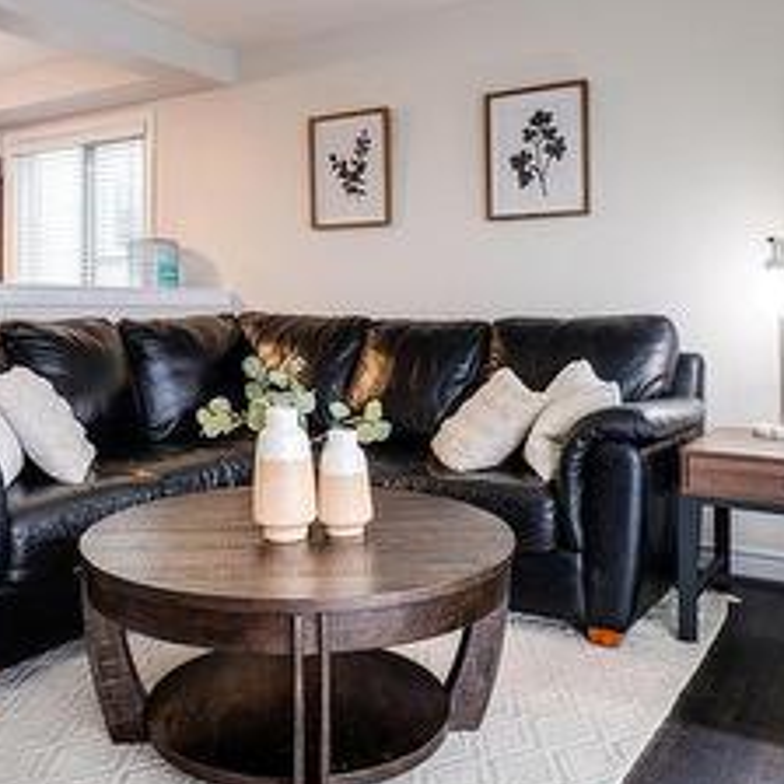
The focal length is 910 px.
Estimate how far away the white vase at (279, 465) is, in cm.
195.1
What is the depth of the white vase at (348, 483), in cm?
199.6
